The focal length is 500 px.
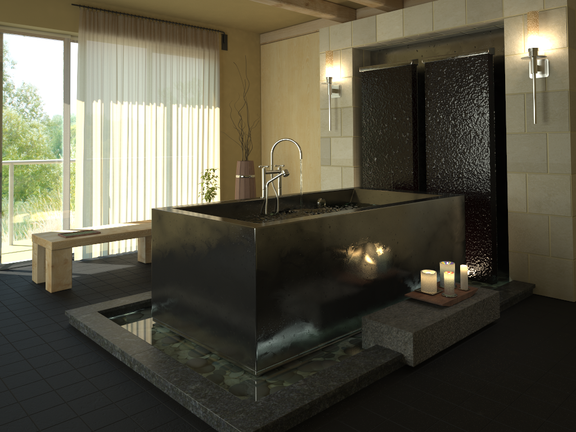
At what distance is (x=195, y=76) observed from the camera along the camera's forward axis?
226 inches

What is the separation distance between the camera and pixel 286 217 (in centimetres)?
359

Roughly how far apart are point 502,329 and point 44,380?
2686 mm

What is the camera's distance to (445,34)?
14.2ft

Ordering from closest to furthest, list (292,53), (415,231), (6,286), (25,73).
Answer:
(415,231) → (6,286) → (25,73) → (292,53)

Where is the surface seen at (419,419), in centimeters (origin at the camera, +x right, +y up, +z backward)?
(58, -93, -220)

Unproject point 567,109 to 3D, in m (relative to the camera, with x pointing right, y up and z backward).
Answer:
(1.99, 0.70, -3.54)

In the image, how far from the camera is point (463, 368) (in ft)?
8.74

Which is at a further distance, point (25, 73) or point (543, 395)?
point (25, 73)

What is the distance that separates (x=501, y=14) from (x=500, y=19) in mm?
32

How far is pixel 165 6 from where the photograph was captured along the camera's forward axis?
5081mm

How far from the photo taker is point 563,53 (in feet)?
11.6

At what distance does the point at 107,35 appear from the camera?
4994mm

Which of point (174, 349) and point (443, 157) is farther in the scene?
point (443, 157)

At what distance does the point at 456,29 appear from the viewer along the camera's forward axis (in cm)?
415

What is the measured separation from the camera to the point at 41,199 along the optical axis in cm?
494

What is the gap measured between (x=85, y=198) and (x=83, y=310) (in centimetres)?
198

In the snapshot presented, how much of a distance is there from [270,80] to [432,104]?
259 cm

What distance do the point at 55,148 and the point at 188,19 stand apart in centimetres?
205

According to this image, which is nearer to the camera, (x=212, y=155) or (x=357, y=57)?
(x=357, y=57)

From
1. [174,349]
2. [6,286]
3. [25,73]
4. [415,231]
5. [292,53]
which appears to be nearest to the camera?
[174,349]

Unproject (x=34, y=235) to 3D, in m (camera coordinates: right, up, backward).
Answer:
(-2.18, -0.23, -4.29)

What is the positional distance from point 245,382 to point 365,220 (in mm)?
1199
